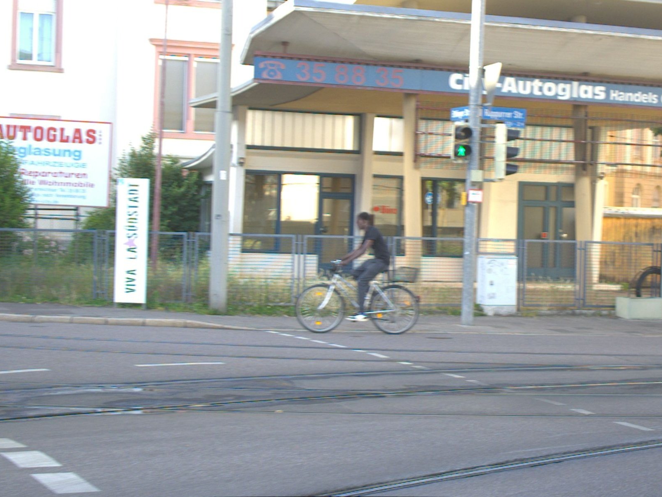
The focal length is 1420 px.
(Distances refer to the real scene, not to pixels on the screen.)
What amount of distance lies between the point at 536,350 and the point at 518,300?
652 centimetres

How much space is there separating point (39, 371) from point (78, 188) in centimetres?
2099

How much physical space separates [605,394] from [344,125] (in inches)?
894

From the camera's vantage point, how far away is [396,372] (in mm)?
14627

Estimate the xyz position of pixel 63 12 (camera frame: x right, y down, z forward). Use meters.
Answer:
(-7.83, -6.83, 41.33)

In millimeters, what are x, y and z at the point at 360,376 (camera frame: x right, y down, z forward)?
(289, 1260, 14046)

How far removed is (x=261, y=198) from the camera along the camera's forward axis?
37985mm

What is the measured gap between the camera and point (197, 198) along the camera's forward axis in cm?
3624

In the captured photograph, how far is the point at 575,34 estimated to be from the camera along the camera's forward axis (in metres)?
23.9

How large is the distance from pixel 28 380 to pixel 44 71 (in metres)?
29.3

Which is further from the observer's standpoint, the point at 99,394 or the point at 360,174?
the point at 360,174

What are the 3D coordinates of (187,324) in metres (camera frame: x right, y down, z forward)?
(-2.12, 1.12, 20.93)

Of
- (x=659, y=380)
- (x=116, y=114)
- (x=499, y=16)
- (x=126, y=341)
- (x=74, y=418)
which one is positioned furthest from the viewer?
(x=116, y=114)

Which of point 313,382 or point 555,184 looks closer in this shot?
point 313,382

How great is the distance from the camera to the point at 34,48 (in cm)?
4140

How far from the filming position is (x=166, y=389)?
12.7 meters

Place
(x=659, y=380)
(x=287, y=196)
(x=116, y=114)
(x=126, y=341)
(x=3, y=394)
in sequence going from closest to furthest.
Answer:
(x=3, y=394) → (x=659, y=380) → (x=126, y=341) → (x=287, y=196) → (x=116, y=114)

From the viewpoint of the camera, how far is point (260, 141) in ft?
114

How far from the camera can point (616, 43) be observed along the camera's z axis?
80.2 ft

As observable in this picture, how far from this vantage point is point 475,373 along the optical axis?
1475 cm

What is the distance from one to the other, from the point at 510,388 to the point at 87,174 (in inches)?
873

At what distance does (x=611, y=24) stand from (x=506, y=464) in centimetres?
1604

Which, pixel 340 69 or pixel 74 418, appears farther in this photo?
pixel 340 69
